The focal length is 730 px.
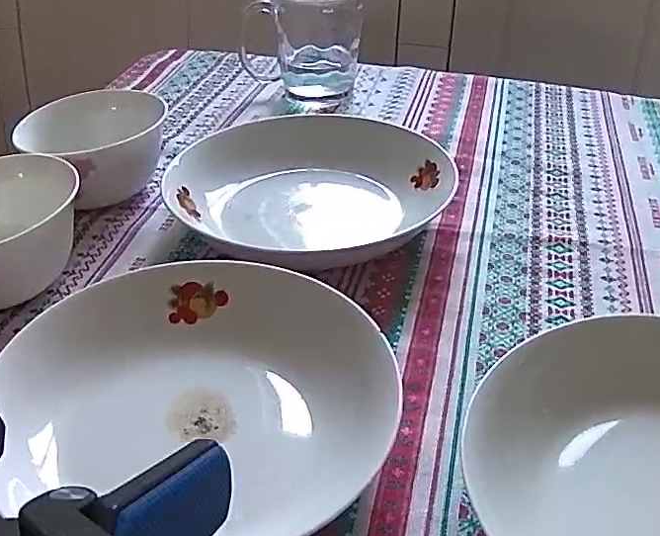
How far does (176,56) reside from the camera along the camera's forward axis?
72.4 centimetres

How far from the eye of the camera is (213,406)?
1.054 feet

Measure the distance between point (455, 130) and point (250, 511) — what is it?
38.6 centimetres

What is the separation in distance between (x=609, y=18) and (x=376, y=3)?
1.213 feet

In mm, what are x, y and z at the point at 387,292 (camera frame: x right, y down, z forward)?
(31, 13, 395)

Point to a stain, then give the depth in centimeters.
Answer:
[203,418], 31.5 centimeters

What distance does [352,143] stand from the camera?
508 mm

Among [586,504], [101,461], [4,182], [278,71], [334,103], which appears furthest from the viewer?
[278,71]

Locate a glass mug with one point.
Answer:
(313, 40)

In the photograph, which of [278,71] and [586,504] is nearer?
[586,504]

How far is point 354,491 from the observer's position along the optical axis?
0.248 m

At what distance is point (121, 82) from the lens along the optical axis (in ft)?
2.239

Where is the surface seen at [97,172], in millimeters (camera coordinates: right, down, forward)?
(-147, -59, 445)

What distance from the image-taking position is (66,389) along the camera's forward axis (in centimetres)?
32.2

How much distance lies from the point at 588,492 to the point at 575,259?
18.1 cm

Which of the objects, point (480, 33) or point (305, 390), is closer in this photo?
point (305, 390)

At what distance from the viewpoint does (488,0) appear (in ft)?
3.553

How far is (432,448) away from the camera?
0.304 meters

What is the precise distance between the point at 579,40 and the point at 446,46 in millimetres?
215
